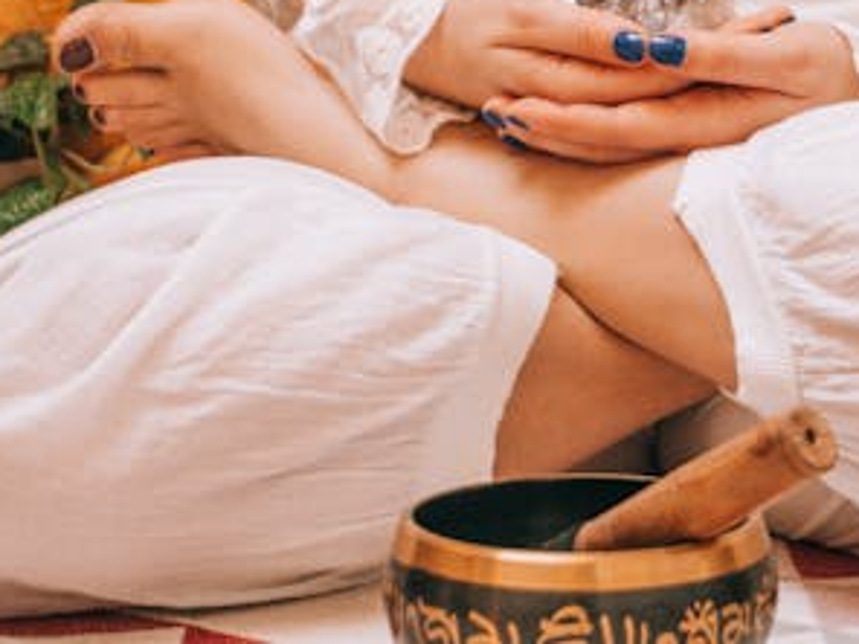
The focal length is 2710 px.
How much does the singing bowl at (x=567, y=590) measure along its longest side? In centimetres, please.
12.9
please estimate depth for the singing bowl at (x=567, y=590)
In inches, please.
35.2
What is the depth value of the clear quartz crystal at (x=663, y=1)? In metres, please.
1.325
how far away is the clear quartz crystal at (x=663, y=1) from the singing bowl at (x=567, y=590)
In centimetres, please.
48.7
